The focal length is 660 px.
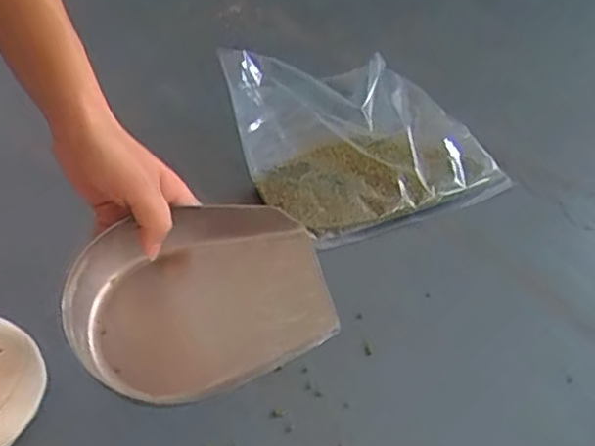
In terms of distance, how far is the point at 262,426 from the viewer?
485mm

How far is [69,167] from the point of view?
17.70 inches

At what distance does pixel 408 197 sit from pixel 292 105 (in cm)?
19.1

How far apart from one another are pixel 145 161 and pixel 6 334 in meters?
0.167

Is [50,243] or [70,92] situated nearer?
[70,92]

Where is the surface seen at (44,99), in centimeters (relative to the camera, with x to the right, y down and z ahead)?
(-17.0, -8.3, 44.4)

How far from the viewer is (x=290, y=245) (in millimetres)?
456

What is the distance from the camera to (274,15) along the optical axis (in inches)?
55.41

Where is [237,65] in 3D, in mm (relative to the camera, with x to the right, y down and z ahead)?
(-68, -180, 750)

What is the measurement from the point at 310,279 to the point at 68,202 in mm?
226

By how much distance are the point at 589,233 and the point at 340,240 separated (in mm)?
285

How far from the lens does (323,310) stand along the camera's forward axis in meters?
0.435

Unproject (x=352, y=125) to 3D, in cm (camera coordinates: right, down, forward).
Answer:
(6.3, -11.2, 75.5)

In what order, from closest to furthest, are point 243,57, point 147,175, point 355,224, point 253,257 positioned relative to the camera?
1. point 147,175
2. point 253,257
3. point 355,224
4. point 243,57

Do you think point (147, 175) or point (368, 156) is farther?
point (368, 156)

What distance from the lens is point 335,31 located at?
1297 millimetres

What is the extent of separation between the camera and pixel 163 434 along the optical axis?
0.470 metres

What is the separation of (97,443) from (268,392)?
128 mm

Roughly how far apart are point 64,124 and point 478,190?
0.453 meters

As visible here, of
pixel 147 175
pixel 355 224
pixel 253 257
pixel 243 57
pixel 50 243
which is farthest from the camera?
pixel 243 57

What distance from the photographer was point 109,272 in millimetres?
445

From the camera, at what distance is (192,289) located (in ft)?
1.581

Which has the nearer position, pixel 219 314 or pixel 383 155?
pixel 219 314
